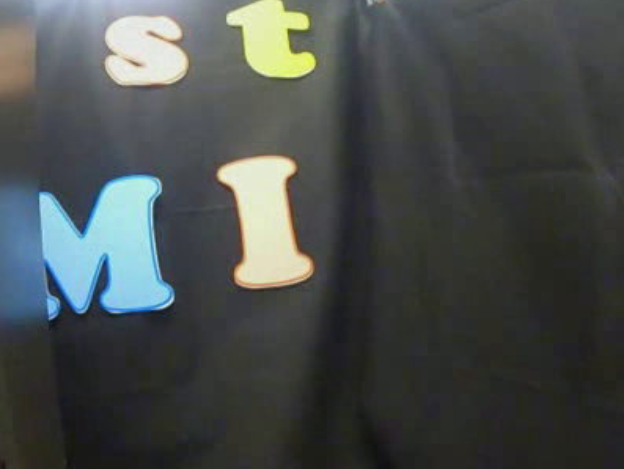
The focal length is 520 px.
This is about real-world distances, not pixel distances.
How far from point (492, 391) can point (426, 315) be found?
20.3 centimetres

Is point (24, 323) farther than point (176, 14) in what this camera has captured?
No

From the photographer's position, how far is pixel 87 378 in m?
0.81

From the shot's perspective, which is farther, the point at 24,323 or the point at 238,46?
the point at 238,46

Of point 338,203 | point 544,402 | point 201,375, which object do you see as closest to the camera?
point 544,402

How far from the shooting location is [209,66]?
1087 millimetres

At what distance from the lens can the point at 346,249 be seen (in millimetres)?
1032

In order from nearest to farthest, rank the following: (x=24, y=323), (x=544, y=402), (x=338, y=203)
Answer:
(x=24, y=323) < (x=544, y=402) < (x=338, y=203)

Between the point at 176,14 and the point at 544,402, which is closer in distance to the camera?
the point at 544,402

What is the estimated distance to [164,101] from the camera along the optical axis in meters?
1.03

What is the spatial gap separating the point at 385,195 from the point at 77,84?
2.332ft

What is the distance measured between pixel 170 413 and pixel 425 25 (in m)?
1.03

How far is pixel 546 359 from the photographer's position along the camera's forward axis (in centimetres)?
68.3

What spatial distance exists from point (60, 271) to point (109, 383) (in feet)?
0.85

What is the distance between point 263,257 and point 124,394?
402 mm

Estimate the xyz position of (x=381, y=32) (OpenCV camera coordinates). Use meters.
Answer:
(0.198, -0.541, 1.091)

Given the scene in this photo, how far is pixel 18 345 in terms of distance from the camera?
16.38 inches

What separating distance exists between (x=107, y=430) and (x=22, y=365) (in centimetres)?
46.3

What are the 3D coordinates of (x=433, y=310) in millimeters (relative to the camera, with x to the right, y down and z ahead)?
(223, 143, 882)

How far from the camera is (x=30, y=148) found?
23.79 inches

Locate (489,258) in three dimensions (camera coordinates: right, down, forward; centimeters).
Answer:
(30.0, 3.0, 80.3)

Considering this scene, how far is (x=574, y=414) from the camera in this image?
617 mm

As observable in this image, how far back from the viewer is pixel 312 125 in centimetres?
109.5
